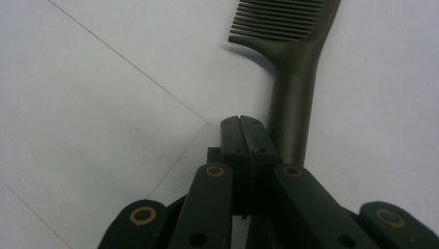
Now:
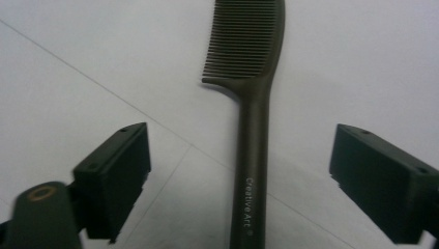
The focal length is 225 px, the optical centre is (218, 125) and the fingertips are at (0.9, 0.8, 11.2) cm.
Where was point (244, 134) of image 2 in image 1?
[279, 115]
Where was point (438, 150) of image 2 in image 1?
out of view
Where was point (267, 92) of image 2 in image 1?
[314, 63]
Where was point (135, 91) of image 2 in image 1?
[142, 51]
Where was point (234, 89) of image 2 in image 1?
[270, 55]
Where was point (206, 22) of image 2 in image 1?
out of view
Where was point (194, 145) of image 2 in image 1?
[210, 123]
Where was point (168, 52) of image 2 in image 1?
[187, 2]
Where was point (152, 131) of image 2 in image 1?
[160, 102]
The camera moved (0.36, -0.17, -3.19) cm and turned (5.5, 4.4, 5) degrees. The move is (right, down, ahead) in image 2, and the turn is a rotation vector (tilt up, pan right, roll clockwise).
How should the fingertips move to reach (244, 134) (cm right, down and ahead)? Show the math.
Same point in image 1: (279, 115)
Lens distortion: small
With the camera's turn undone = (279, 115) rotated by (-5.5, -4.4, -5) degrees = (261, 132)
Shift in x = 261 − 244 = 17 px
Pixels from centre = 261 − 218 = 43 px
Depth = (focal length × move right − pixels from centre × move ahead) ÷ shift = (225 × 0.36 − 43 × (-3.19)) ÷ 17 = (81 − (-137.17)) ÷ 17 = 218.17 ÷ 17 = 12.8 cm
Right of the camera = (x − centre x) × depth ÷ focal length = (244 − 218) × 12.8 ÷ 225 = 1.5 cm
Down from the camera = (y − centre y) × depth ÷ focal length = (134 − 125) × 12.8 ÷ 225 = 0.5 cm
Offset = (right, down, depth) − fingertips = (1.5, 0.5, 12.8) − (0.9, 0.8, 11.2) = (0.6, -0.3, 1.6) cm
Would closing now pinch that exact spot? no
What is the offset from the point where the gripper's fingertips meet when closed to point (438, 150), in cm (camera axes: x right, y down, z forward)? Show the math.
Same point in image 1: out of view, so can't triangulate
Depth ≈ 14.3 cm
Right of the camera ≈ 14.1 cm
Down from the camera ≈ 1.7 cm
Offset = (right, down, depth) − fingertips = (14.1, 1.7, 14.3) − (0.9, 0.8, 11.2) = (13.2, 0.9, 3.1) cm
Would closing now pinch that exact spot? no
